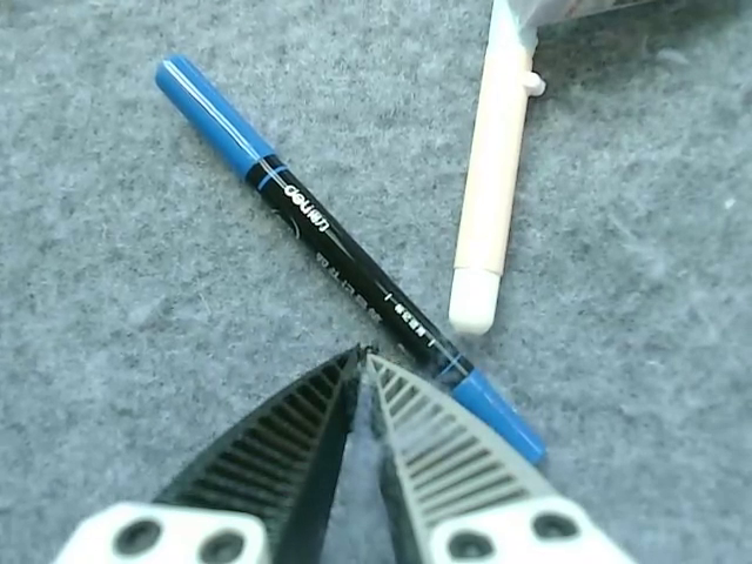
Prompt: Distance of the blue pen from the lens in cm?
Response: 14.0

Prompt: Not the length, the width: how wide is the blue pen in cm?
Response: 1.0

Prompt: Figure out the length of the blue pen. Answer in cm.
Response: 14.2

